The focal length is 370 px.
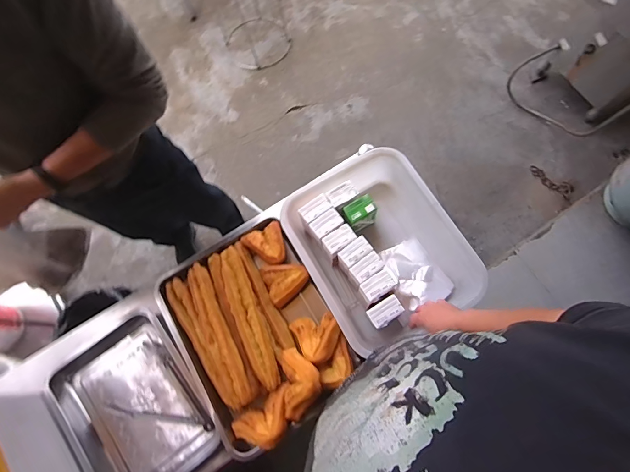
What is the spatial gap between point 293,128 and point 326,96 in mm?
249

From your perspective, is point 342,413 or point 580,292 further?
point 580,292

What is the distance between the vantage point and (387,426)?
271 mm

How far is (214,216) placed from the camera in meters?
1.253

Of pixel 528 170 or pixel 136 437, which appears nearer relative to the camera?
pixel 136 437

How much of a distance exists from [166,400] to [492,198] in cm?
151.6

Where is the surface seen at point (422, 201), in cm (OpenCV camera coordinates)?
(24.1, -7.6, 79.4)

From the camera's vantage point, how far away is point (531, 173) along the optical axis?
1.628 metres

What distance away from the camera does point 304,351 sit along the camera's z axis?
75.3 cm

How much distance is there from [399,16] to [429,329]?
1.927 metres

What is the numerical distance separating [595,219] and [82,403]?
5.872ft

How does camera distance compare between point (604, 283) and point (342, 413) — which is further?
point (604, 283)

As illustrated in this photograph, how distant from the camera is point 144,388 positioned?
83.6cm

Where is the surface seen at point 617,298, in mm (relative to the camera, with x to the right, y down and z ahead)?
(1180, 242, 1319)

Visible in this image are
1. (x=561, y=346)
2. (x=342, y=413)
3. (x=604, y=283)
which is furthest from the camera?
(x=604, y=283)

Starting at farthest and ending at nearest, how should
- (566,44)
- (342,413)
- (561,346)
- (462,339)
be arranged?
(566,44)
(342,413)
(462,339)
(561,346)

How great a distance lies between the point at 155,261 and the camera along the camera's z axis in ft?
5.815

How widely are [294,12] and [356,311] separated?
1.979m

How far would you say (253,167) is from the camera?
1.843m

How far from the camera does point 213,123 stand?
1.924 m

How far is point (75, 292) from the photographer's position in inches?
67.80

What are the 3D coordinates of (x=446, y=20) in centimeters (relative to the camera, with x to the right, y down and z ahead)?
(71.9, -117.7, 193.0)

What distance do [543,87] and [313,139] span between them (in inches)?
46.28
